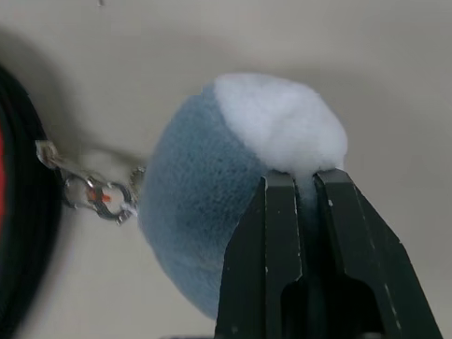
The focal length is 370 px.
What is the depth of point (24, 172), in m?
0.15
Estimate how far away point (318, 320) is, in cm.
6.8
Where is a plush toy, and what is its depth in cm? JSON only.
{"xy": [251, 125], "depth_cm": 10.0}
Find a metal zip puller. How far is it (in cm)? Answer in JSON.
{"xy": [97, 201], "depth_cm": 15.7}
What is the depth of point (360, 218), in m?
0.07
